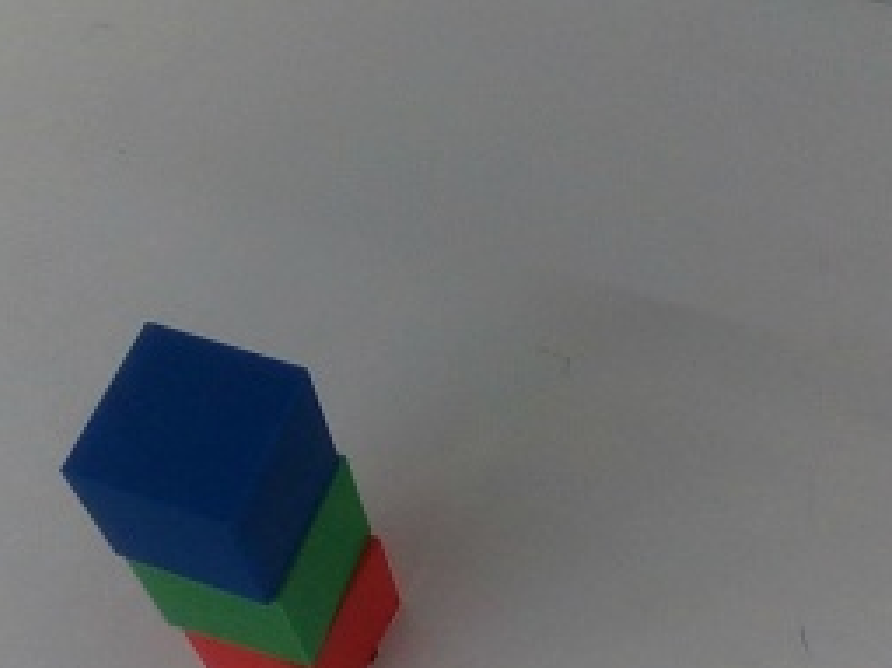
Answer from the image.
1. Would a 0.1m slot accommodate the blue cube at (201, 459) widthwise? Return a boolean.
True
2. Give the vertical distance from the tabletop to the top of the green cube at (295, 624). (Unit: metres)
0.095m.
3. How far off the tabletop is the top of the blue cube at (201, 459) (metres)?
0.149m.
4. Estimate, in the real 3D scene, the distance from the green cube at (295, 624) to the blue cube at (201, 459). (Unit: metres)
0.069m.
